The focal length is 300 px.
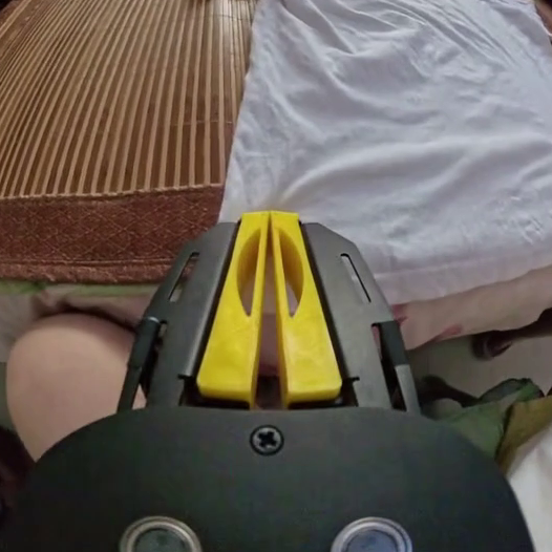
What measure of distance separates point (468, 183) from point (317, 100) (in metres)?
0.171

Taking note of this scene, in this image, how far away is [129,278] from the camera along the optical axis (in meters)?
0.205

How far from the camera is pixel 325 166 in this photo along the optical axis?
236mm

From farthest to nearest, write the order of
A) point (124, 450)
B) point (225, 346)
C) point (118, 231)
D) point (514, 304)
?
point (514, 304) > point (118, 231) > point (225, 346) > point (124, 450)

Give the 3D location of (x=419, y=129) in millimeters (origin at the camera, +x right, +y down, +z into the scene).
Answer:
(149, -142, 257)

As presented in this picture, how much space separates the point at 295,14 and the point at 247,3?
3.22 inches

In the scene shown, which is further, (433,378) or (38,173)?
(433,378)

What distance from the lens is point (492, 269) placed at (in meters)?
0.231

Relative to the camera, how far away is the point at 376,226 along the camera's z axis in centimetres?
23.1

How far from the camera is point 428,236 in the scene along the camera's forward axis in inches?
8.97

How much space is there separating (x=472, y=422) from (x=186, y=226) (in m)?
0.570

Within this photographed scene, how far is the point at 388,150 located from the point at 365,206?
65 mm

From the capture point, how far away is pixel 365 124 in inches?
9.99

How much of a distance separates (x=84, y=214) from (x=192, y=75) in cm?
18.4

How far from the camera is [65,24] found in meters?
0.272

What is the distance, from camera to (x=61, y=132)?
0.227m

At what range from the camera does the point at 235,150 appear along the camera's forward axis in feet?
0.770

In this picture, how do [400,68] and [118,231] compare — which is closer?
[118,231]

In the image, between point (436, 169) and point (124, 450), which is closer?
point (124, 450)

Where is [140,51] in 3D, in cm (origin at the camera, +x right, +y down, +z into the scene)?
(-16.6, -26.2, 26.5)

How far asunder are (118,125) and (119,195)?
0.082 m

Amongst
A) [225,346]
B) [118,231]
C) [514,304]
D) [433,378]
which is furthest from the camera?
[433,378]

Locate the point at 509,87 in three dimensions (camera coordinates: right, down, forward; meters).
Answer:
(0.351, -0.252, 0.295)
